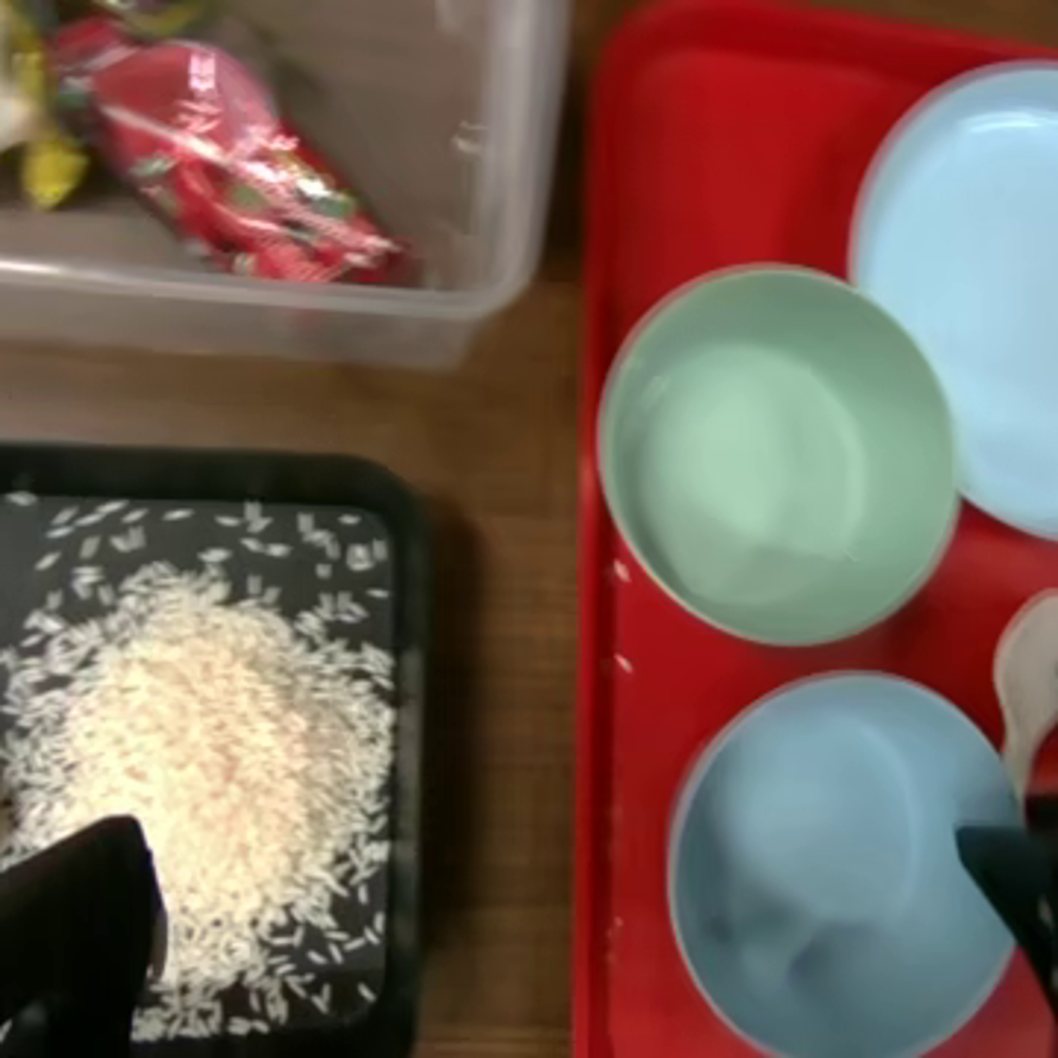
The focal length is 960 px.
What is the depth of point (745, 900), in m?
0.324
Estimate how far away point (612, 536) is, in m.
0.329
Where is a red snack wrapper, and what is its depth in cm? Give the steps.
Location: (168, 104)
Endpoints: (161, 215), (273, 107)
Span in the image = sqrt((273 - 161)**2 + (215 - 107)**2) = 156 px
True span ~ 4.8 cm
Depth = focal length * true span / span in the image = 960 * 4.8 / 156 = 29.5 cm
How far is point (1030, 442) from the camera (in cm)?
36.9
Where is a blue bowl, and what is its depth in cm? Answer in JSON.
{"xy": [841, 936], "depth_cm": 32.8}
